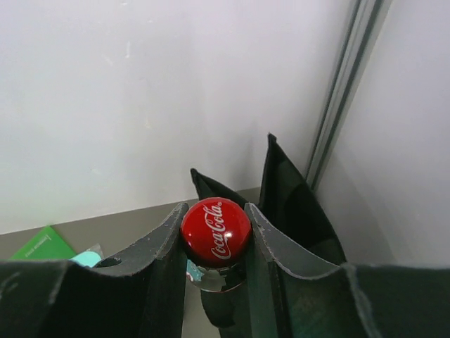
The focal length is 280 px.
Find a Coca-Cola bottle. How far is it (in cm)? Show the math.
Location: (216, 236)
Opposite edges: (184, 244), (246, 244)
Size in pixels = 246 - 184 = 62 px
True size ≈ 2.0 cm
Depth = focal length * true size / size in pixels = 280 * 2.0 / 62 = 9.0 cm
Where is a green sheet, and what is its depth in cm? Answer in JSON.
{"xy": [42, 247], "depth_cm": 60.7}
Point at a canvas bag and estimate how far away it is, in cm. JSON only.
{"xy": [288, 205], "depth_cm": 37.4}
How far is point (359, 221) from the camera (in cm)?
46.3
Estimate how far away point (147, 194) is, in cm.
59.7
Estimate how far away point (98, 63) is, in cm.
32.9
